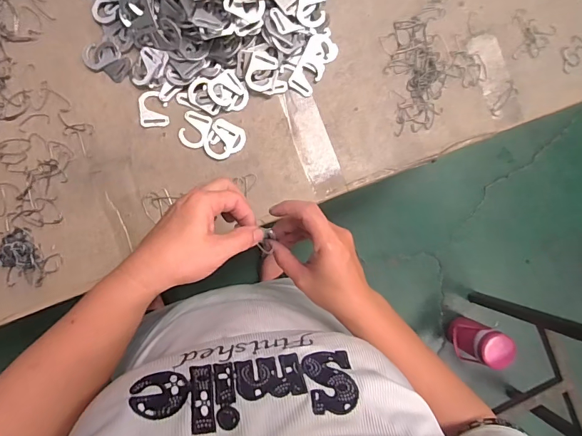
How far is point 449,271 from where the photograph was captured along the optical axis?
4.645 ft

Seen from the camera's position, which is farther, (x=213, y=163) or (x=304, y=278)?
(x=213, y=163)

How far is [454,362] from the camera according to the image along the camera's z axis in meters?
1.348

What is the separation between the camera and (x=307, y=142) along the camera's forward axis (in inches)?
20.73

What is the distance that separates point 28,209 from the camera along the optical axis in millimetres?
480

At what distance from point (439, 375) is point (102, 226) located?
41.6 centimetres

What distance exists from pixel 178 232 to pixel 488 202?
1.339 metres

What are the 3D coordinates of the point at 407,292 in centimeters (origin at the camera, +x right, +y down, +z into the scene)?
(38.5, 24.6, 133.1)

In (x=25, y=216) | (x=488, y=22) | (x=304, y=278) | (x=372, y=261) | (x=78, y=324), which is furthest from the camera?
(x=372, y=261)

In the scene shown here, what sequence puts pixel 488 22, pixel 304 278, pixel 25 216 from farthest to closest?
pixel 488 22, pixel 25 216, pixel 304 278

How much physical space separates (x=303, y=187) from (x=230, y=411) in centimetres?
31.4

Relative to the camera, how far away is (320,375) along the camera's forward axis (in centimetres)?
29.1

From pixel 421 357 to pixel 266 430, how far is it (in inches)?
7.82

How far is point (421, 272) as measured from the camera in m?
1.341

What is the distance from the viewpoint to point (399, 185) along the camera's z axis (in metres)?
1.393

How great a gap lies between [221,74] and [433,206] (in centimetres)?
107.3

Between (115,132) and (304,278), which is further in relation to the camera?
(115,132)

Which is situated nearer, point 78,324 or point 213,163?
point 78,324

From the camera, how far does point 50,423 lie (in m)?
0.305

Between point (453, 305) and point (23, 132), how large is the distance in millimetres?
1317

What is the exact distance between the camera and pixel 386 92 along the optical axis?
1.766ft

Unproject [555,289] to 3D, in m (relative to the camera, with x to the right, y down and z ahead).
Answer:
(0.932, 0.253, 1.420)

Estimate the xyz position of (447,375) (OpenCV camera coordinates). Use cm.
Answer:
(15.5, 15.7, 39.9)
